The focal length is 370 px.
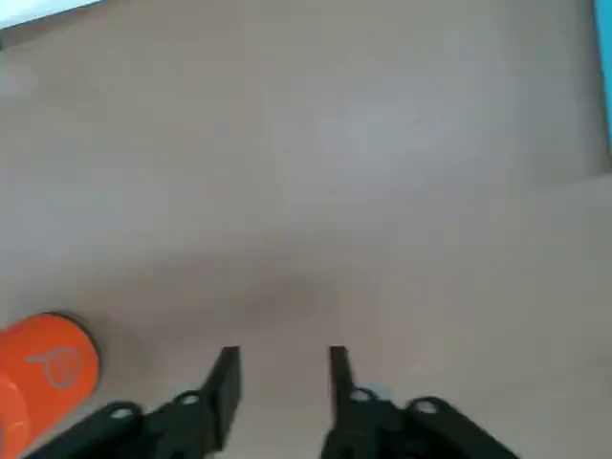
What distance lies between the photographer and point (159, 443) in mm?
81

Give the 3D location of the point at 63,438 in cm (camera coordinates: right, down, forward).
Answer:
(-6.1, 5.2, 9.2)

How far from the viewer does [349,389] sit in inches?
4.39

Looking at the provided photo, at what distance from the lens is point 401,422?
0.329 feet

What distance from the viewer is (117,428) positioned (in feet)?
0.314

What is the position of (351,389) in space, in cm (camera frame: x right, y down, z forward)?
(1.3, 4.8, 11.1)

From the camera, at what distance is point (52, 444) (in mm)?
90

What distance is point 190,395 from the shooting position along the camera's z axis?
111 mm

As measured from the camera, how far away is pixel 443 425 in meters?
0.092

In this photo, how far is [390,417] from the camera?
100 mm

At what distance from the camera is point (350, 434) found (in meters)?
0.084
